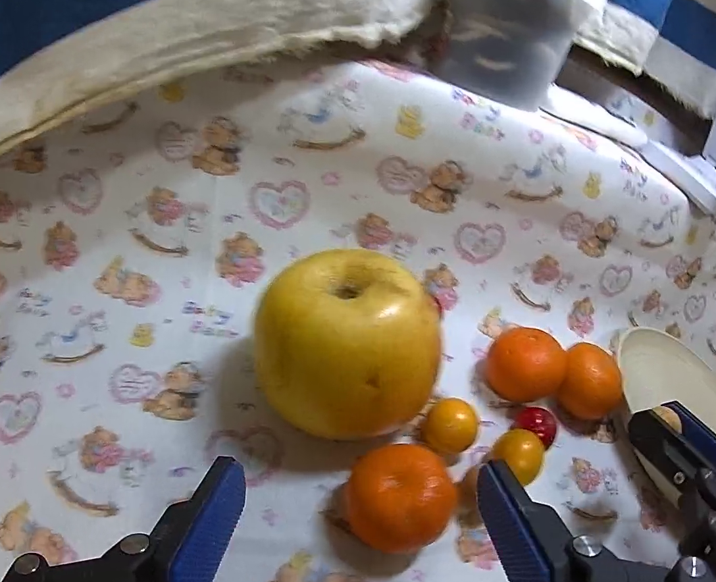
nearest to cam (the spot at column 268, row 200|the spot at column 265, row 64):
The spot at column 265, row 64.
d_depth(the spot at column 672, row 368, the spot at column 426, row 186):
5 centimetres.
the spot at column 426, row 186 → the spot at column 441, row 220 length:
3 centimetres.
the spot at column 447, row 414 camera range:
18 centimetres.
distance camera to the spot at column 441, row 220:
25 centimetres.
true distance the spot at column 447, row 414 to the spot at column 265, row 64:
20 centimetres.
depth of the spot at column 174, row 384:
19 centimetres.
